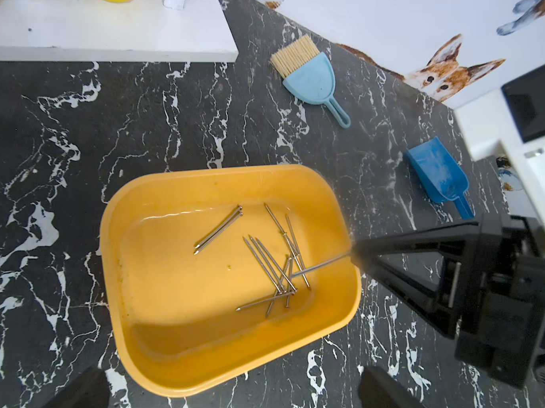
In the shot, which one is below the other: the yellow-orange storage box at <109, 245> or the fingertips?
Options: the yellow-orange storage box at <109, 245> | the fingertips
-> the fingertips
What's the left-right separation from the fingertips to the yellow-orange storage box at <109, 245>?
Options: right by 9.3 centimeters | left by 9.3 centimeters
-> left by 9.3 centimeters
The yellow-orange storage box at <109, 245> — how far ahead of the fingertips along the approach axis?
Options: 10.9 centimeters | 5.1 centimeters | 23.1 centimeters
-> 10.9 centimeters
